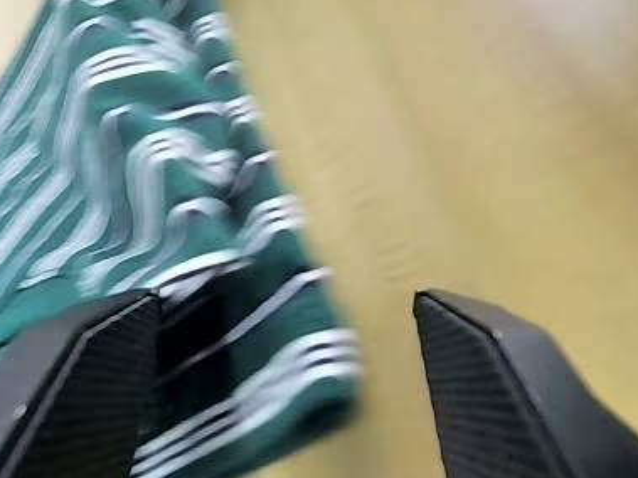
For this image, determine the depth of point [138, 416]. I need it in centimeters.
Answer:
approximately 9cm
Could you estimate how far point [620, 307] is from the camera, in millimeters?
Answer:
approximately 104mm
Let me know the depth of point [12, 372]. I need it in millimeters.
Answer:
approximately 62mm
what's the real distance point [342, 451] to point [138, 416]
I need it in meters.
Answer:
approximately 0.05m
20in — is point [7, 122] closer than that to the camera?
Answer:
yep
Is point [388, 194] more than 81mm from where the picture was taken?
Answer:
yep
